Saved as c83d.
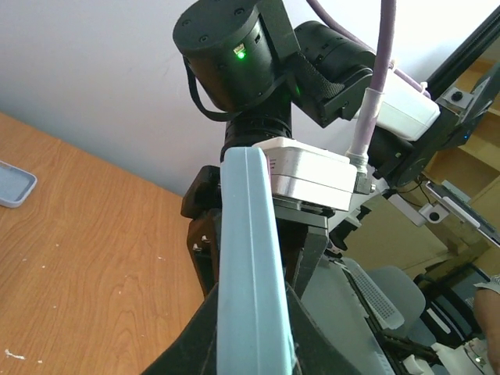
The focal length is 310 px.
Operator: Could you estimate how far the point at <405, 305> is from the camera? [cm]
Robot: 141.6
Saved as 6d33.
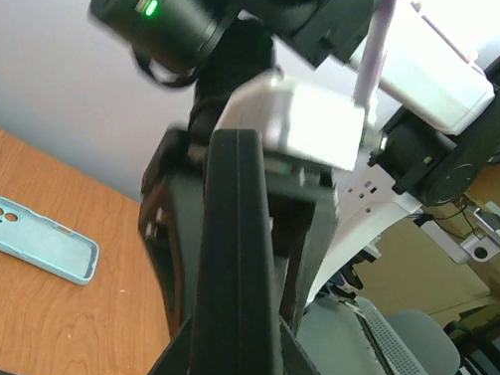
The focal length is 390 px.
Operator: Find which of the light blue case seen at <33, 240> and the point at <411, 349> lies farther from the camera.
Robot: point at <411, 349>
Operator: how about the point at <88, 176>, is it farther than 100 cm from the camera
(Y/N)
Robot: N.
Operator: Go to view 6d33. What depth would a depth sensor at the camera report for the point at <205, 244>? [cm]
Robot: 6.8
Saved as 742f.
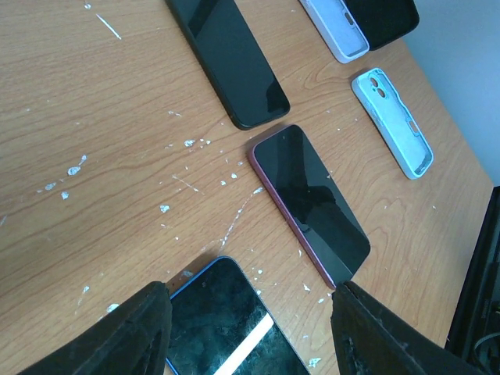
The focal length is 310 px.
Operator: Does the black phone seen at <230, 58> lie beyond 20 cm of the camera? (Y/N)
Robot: Y.
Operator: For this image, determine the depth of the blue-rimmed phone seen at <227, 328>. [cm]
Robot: 19.5
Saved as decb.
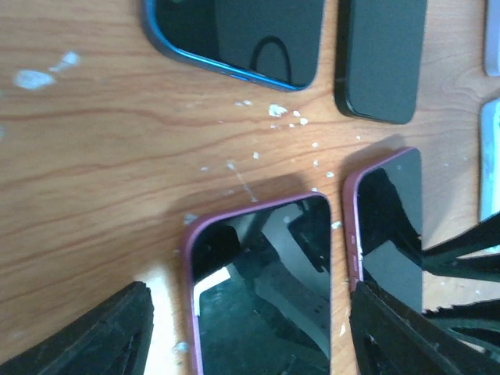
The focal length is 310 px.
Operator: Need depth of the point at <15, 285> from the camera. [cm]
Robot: 7.7
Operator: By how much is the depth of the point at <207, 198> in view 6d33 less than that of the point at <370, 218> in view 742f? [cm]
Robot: 24.8
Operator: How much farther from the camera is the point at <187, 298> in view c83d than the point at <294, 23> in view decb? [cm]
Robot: 39.4
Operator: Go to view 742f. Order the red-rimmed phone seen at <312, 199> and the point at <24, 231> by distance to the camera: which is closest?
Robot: point at <24, 231>
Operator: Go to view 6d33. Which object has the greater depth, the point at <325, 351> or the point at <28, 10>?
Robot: point at <325, 351>
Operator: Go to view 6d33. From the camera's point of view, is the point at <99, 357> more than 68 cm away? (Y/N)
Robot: N.
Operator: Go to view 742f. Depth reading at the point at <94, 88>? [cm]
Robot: 20.7
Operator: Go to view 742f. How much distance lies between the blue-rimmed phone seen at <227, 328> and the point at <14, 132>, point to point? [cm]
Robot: 17.3
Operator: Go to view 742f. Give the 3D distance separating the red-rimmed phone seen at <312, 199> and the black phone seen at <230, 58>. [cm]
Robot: 14.7
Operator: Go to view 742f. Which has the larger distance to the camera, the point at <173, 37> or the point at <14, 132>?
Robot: point at <173, 37>
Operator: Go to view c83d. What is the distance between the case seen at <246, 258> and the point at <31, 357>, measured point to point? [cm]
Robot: 36.7
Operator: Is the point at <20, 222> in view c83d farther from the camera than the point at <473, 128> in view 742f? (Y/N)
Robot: N.
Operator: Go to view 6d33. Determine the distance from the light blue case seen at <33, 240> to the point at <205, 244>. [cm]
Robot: 47.9
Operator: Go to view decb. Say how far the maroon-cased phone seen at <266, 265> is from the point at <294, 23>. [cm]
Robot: 9.4
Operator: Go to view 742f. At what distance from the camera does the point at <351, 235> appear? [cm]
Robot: 28.9
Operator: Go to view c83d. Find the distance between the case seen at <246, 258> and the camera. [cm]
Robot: 6.9
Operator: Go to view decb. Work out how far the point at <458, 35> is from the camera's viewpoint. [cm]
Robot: 23.0
